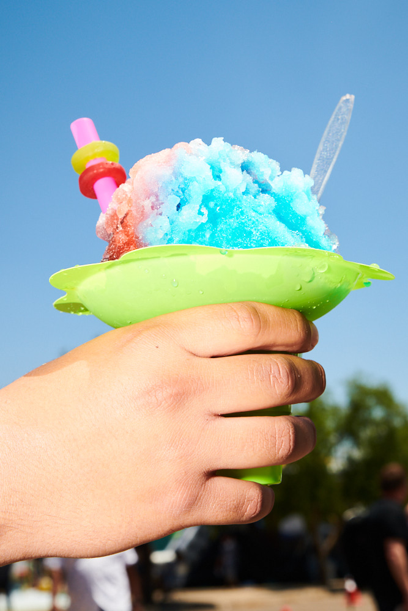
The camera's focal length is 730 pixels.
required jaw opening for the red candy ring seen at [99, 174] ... 0.7 in.
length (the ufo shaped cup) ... 4.8 in.
